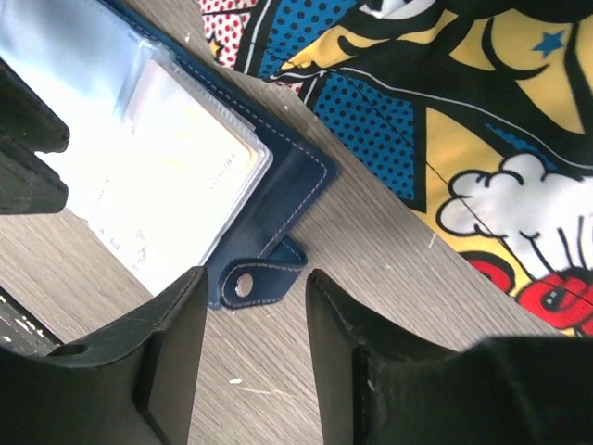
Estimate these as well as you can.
The side-to-side move that centers the gripper on the card holder @ x=257, y=260 is 1mm to the right.
The axial distance from the jaws to the card holder @ x=257, y=260 is 11mm.
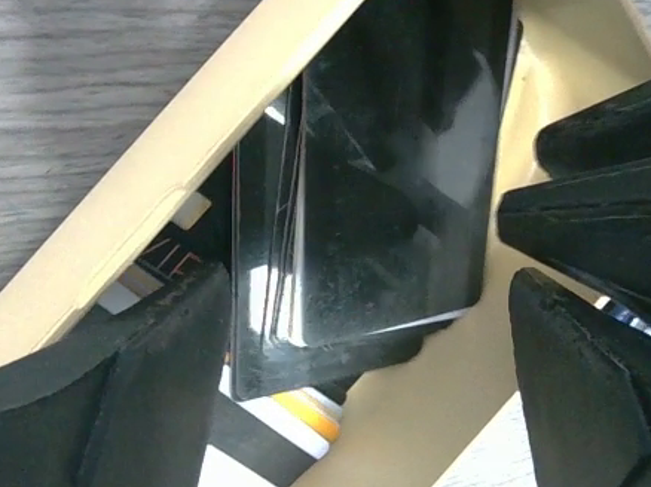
The side-to-side move that centers the gripper on the tan oval tray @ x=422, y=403 is 14mm to the right.
